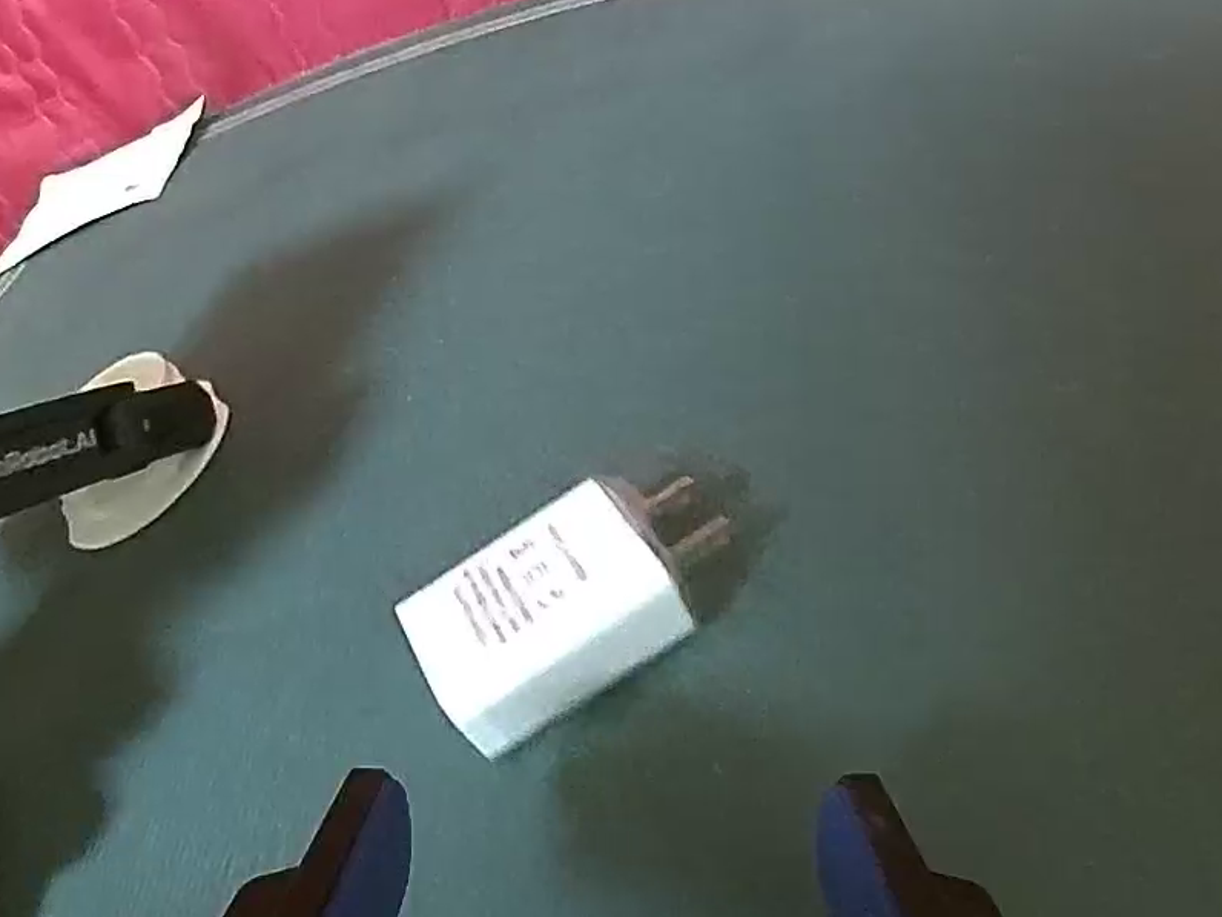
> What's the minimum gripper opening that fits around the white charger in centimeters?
Maybe 3.3 centimeters.
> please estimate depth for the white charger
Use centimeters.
I'd estimate 15.2 centimeters.
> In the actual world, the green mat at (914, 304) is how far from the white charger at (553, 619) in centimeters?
11.6 centimeters or so.
